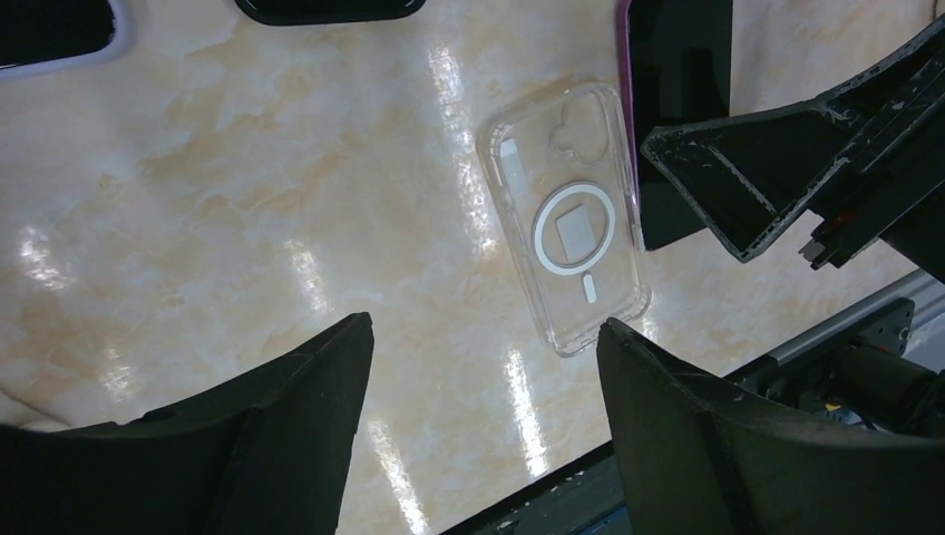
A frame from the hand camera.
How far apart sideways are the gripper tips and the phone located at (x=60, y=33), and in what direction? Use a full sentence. The sideways correction needed to align the end effector with the phone located at (x=60, y=33) is 5.3 inches left.
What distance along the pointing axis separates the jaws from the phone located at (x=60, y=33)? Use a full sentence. Only counting the approach direction, the phone located at (x=60, y=33) is forward of the fingertip plane by 2.9 inches.
